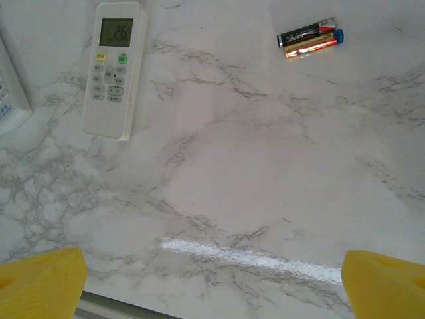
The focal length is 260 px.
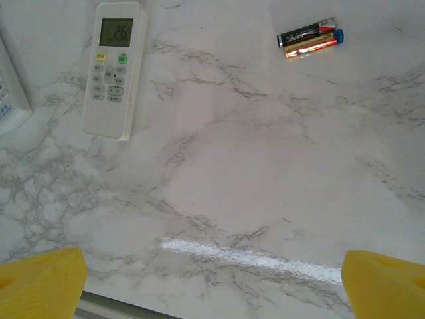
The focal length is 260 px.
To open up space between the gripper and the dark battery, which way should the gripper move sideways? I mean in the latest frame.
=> left
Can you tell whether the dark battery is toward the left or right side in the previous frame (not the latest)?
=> right
